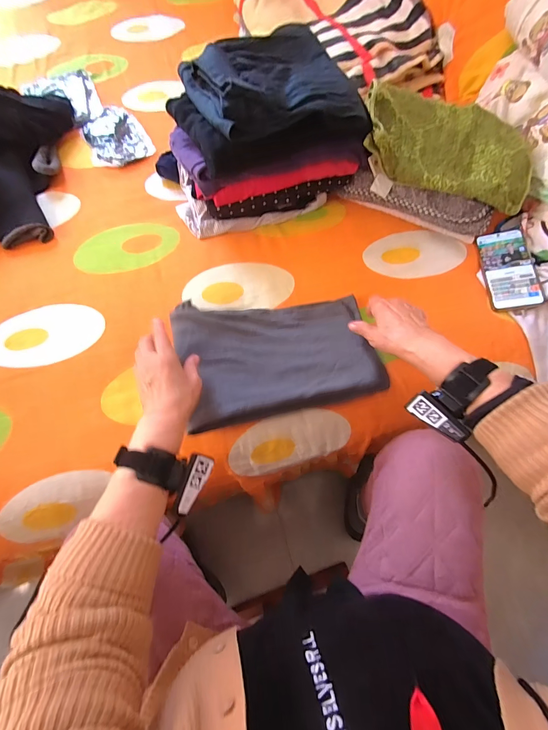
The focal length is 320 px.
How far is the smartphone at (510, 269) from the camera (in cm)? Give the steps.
Opposite edges: (498, 232), (520, 309)
Real span across the view ≈ 14.5 cm
Span in the image = √((520 - 498)² + (309 - 232)²) = 80 px
Depth = focal length · real span / span in the image = 320 · 14.5 / 80 = 58.0 cm
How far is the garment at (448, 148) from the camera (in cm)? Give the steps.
Opposite edges: (372, 126), (532, 172)
Real span across the view ≈ 29.6 cm
Span in the image = √((532 - 372)² + (172 - 126)²) = 166 px
Depth = focal length · real span / span in the image = 320 · 29.6 / 166 = 57.1 cm
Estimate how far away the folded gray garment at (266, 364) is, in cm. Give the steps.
Opposite edges: (191, 417), (389, 384)
Real span across the view ≈ 31.3 cm
Span in the image = √((389 - 191)² + (417 - 384)²) = 201 px
Depth = focal length · real span / span in the image = 320 · 31.3 / 201 = 49.8 cm
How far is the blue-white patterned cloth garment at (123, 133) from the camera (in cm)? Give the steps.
Opposite edges: (104, 107), (128, 165)
Real span across the view ≈ 13.6 cm
Span in the image = √((128 - 104)² + (165 - 107)²) = 63 px
Depth = focal length · real span / span in the image = 320 · 13.6 / 63 = 69.1 cm
